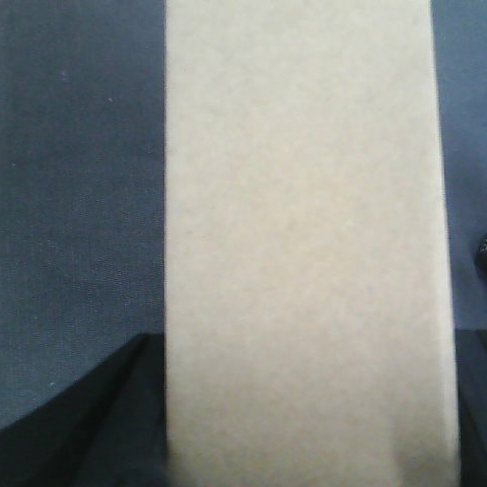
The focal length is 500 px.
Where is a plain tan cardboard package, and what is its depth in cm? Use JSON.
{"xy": [309, 329], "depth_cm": 8.0}
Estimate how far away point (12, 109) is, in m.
0.349
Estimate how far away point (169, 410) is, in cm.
8.1
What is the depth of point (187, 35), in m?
0.090
